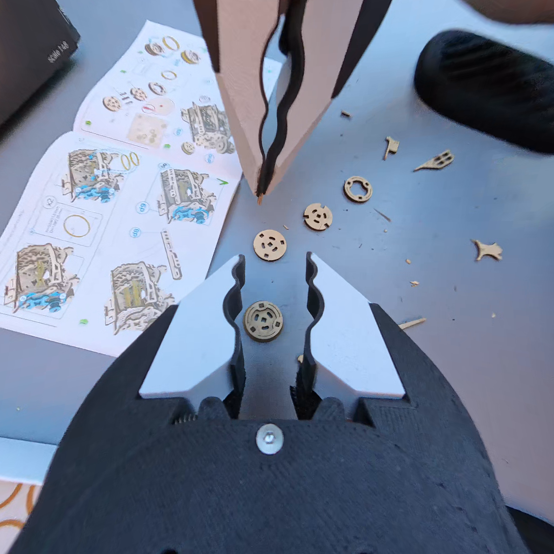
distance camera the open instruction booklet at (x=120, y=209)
The depth is 17.2 cm.

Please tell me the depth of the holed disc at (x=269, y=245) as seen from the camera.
Somewhere near 18.3 cm.

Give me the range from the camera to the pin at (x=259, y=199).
About 16.1 cm from the camera.

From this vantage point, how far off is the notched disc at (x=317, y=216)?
Around 19.5 cm.

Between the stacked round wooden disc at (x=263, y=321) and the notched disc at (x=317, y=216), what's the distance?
approx 9.8 cm

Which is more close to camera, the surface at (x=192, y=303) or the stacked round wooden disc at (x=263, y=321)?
The surface at (x=192, y=303) is closer to the camera.

